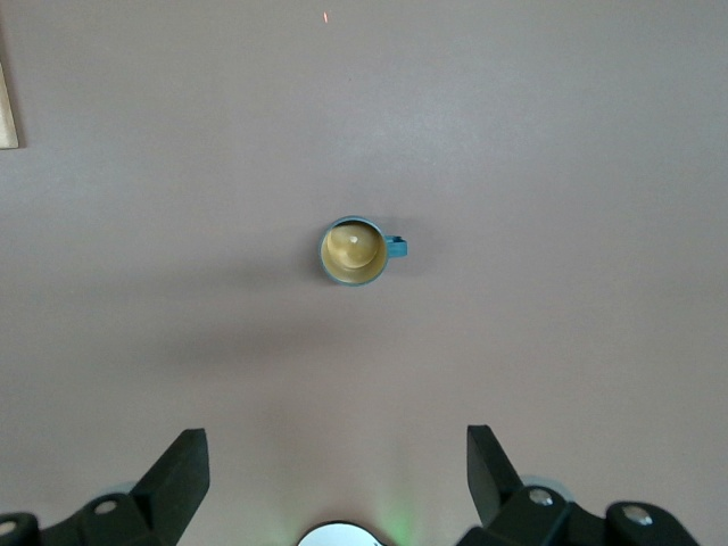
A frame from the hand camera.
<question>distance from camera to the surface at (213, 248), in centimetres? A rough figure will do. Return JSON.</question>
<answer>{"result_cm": 61}</answer>
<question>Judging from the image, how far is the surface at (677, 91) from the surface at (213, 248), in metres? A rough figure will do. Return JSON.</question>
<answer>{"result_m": 0.66}</answer>
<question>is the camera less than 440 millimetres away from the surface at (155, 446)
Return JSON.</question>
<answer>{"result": false}</answer>
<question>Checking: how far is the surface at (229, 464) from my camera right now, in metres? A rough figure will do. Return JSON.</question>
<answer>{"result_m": 0.68}</answer>
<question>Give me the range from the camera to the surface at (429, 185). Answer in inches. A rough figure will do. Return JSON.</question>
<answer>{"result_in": 23}</answer>
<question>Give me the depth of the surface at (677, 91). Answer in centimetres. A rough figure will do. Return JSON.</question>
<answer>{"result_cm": 58}</answer>
